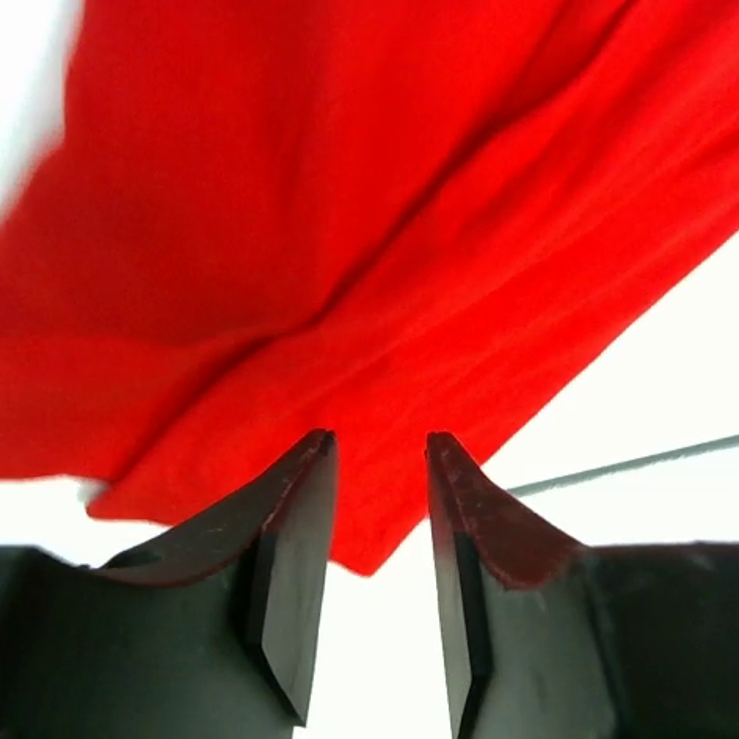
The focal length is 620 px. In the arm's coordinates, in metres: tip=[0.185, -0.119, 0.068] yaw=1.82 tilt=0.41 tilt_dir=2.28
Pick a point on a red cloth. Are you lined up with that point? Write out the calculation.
Red cloth: at (369, 222)
Going straight down, the gripper lands at: (314, 305)
Error right in the image ~ 0.019 m
Error up in the image ~ 0.025 m
Image right, in the arm's axes = (cos(yaw), sin(yaw)) = (cos(1.82), sin(1.82)) = (-0.247, 0.969)
Image up, in the arm's axes = (-sin(yaw), cos(yaw)) = (-0.969, -0.247)
Move = error right * image right + error up * image up = 0.019 * (-0.247, 0.969) + 0.025 * (-0.969, -0.247) = (-0.029, 0.012) m
New position = tip + move = (0.185, -0.119) + (-0.029, 0.012) = (0.156, -0.107) m
Length of the move = sqrt((-0.029)**2 + 0.012**2) = 0.031 m
Lined up (within 0.02 m)? 0.031 >= 0.02, so no
